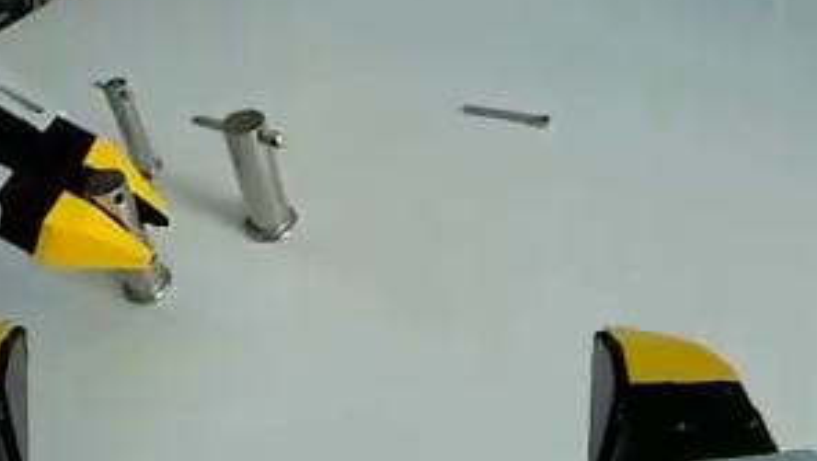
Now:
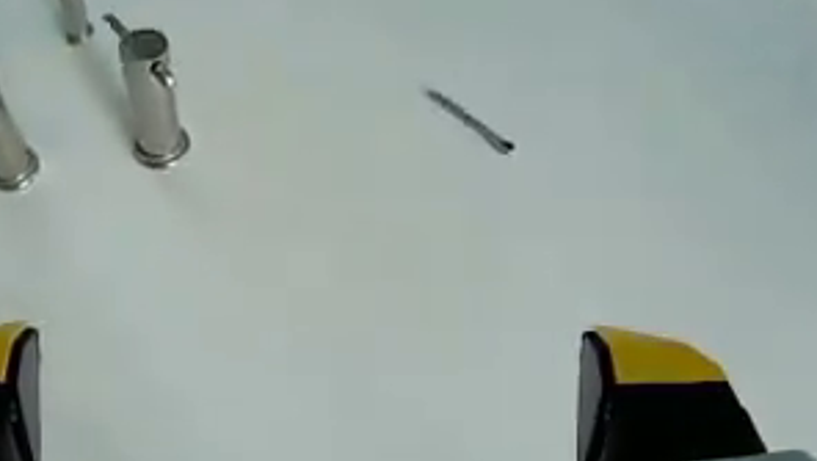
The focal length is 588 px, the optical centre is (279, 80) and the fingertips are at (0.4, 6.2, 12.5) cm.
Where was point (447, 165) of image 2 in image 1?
[505, 157]
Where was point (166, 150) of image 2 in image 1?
[279, 222]
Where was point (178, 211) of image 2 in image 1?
[312, 269]
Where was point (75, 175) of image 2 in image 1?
[208, 268]
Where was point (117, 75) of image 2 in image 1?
[215, 170]
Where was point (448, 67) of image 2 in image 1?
[470, 82]
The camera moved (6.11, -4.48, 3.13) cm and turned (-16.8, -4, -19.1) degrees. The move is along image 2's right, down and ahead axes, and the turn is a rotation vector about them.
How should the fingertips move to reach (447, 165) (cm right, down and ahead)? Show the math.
Match in image 1: (505, 157)
Lens distortion: small
Corrected for the turn = (505, 157) rotated by (16.8, 4, 19.1) degrees = (540, 64)
Disparity in y = 64 − 165 = -101 px
Pixels from centre = 64 − 80 = -16 px
Depth = (focal length × move down − pixels from centre × move ahead) ÷ disparity = (588 × (-4.48) − (-16) × 3.13) ÷ (-101) = (-2634.24 − (-50.08)) ÷ (-101) = -2584.16 ÷ (-101) = 25.6 cm
Right of the camera ≈ 7.5 cm
Down from the camera ≈ 3.8 cm
Offset = (right, down, depth) − fingertips = (7.5, 3.8, 25.6) − (0.4, 6.2, 12.5) = (7.1, -2.4, 13.1) cm
Is that point where the fingertips would close? no
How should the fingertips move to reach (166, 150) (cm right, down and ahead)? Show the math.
Match in image 1: (279, 222)
Lens distortion: small
Corrected for the turn = (279, 222) rotated by (16.8, 4, 19.1) degrees = (302, 49)
Disparity in x = 302 − 166 = 136 px
Pixels from centre = 302 − 279 = 23 px
Depth = (focal length × move right − pixels from centre × move ahead) ÷ disparity = (588 × 6.11 − 23 × 3.13) ÷ 136 = (3592.68 − 71.99) ÷ 136 = 3520.69 ÷ 136 = 25.9 cm
Right of the camera = (x − centre x) × depth ÷ focal length = (166 − 279) × 25.9 ÷ 588 = -5.0 cm
Down from the camera = (y − centre y) × depth ÷ focal length = (150 − 80) × 25.9 ÷ 588 = 3.1 cm
Offset = (right, down, depth) − fingertips = (-5.0, 3.1, 25.9) − (0.4, 6.2, 12.5) = (-5.4, -3.1, 13.4) cm
Is that point where the fingertips would close? no
